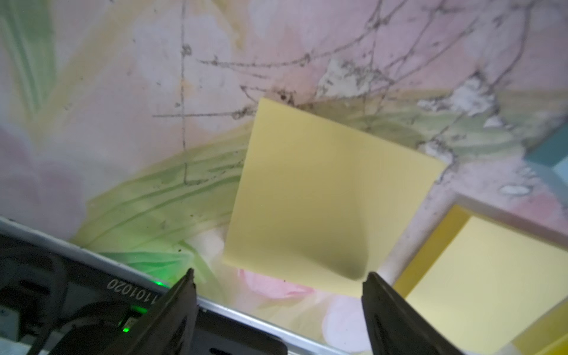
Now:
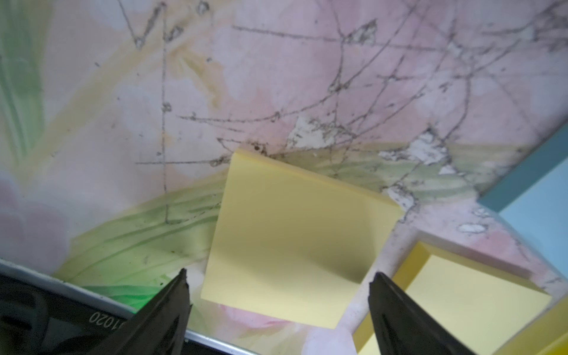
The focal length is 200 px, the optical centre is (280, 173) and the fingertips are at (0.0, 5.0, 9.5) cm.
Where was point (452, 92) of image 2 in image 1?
[508, 27]
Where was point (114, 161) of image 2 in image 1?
[130, 113]
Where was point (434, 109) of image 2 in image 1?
[485, 48]
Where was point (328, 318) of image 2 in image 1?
[353, 287]
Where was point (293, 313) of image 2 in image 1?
[317, 280]
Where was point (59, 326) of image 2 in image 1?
[78, 292]
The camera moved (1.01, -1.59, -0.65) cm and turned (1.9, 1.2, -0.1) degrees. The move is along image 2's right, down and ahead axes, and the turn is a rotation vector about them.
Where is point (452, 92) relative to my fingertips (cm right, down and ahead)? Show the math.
Same point in image 1: (508, 27)
Lens distortion: small
Corrected for the turn = (508, 27) rotated by (-1.9, -1.2, 0.1) degrees = (494, 40)
Shift in y = 40 − 92 = -52 px
Pixels from centre = 40 − 173 = -133 px
Depth = (focal length × move down − pixels from centre × move ahead) ÷ shift = (200 × (-1.59) − (-133) × (-0.65)) ÷ (-52) = (-318 − 86.45) ÷ (-52) = -404.45 ÷ (-52) = 7.8 cm
Right of the camera ≈ 6.7 cm
Down from the camera ≈ -2.9 cm
Offset = (right, down, depth) − fingertips = (6.7, -2.9, 7.8) − (0.0, 5.0, 9.5) = (6.7, -7.9, -1.7) cm
Would closing now pinch that exact spot? no
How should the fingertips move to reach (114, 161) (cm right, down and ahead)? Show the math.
Same point in image 1: (130, 113)
Lens distortion: small, but non-square pixels can throw off triangulation
Estimated depth ≈ 9.2 cm
Right of the camera = (x − centre x) × depth ÷ focal length = (114 − 280) × 9.2 ÷ 200 = -7.6 cm
Down from the camera = (y − centre y) × depth ÷ focal length = (161 − 173) × 9.2 ÷ 200 = -0.6 cm
Offset = (right, down, depth) − fingertips = (-7.6, -0.6, 9.2) − (0.0, 5.0, 9.5) = (-7.6, -5.6, -0.3) cm
Would closing now pinch that exact spot? no
